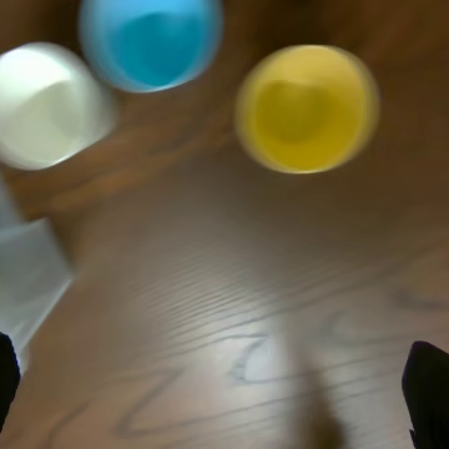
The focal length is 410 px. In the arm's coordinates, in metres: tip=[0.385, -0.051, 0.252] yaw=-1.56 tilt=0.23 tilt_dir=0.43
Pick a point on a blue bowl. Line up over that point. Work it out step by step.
Blue bowl: pixel (149, 38)
Going straight down, the gripper lands at: (234, 197)
Error right in the picture: about -0.061 m
Error up in the picture: about 0.118 m
Picture right, in the arm's axes = (cos(yaw), sin(yaw)) = (cos(-1.56), sin(-1.56)) = (0.011, -1.000)
Picture up, in the arm's axes = (-sin(yaw), cos(yaw)) = (1.000, 0.011)
Move = error right * picture right + error up * picture up = -0.061 * (0.011, -1.000) + 0.118 * (1.000, 0.011) = (0.117, 0.062) m
Target = tip + move = (0.385, -0.051) + (0.117, 0.062) = (0.502, 0.011) m
Distance to move = sqrt(0.117^2 + 0.062^2) = 0.132 m
Lined up before moving (within 0.02 m)? 0.132 >= 0.02, so no
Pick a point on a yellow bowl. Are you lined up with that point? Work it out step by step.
Yellow bowl: pixel (306, 104)
Going straight down, the gripper lands at: (234, 197)
Error right in the picture: about 0.051 m
Error up in the picture: about 0.075 m
Picture right, in the arm's axes = (cos(yaw), sin(yaw)) = (cos(-1.56), sin(-1.56)) = (0.011, -1.000)
Picture up, in the arm's axes = (-sin(yaw), cos(yaw)) = (1.000, 0.011)
Move = error right * picture right + error up * picture up = 0.051 * (0.011, -1.000) + 0.075 * (1.000, 0.011) = (0.076, -0.050) m
Target = tip + move = (0.385, -0.051) + (0.076, -0.050) = (0.461, -0.101) m
Distance to move = sqrt(0.076^2 + (-0.050)^2) = 0.091 m
Lined up (within 0.02 m)? 0.091 >= 0.02, so no
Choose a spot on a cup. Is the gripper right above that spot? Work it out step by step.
Cup: pixel (43, 107)
Going straight down, the gripper lands at: (234, 197)
Error right in the picture: about -0.136 m
Error up in the picture: about 0.070 m
Picture right, in the arm's axes = (cos(yaw), sin(yaw)) = (cos(-1.56), sin(-1.56)) = (0.011, -1.000)
Picture up, in the arm's axes = (-sin(yaw), cos(yaw)) = (1.000, 0.011)
Move = error right * picture right + error up * picture up = -0.136 * (0.011, -1.000) + 0.070 * (1.000, 0.011) = (0.069, 0.137) m
Target = tip + move = (0.385, -0.051) + (0.069, 0.137) = (0.454, 0.086) m
Distance to move = sqrt(0.069^2 + 0.137^2) = 0.153 m
Lined up (within 0.02 m)? 0.153 >= 0.02, so no
